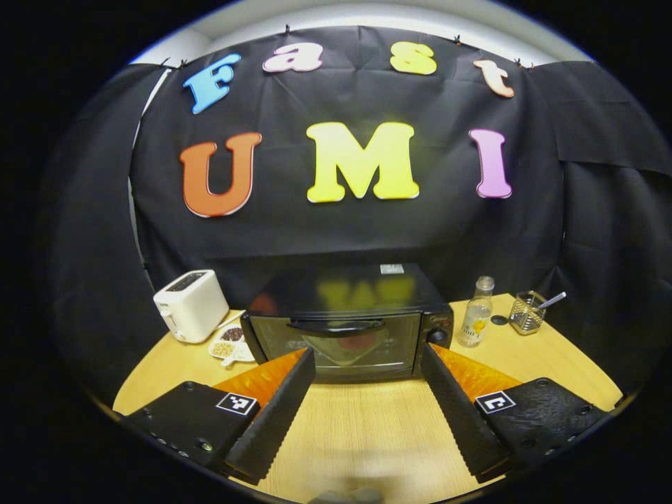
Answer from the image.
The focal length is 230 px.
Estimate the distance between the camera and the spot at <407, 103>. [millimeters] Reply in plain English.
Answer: From the viewpoint of this photo, the spot at <407, 103> is 540mm away.
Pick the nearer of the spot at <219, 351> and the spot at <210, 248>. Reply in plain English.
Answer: In the depth comparison of the spot at <219, 351> and the spot at <210, 248>, the closer one is the spot at <219, 351>.
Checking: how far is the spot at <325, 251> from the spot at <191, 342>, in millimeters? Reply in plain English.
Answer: Going straight from the spot at <325, 251> to the spot at <191, 342> covers 483mm.
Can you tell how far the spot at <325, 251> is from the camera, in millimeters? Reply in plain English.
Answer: Along the camera's viewing axis, the spot at <325, 251> is 646mm out.
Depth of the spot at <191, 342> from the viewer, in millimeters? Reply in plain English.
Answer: The spot at <191, 342> appears at a camera distance of 447mm.
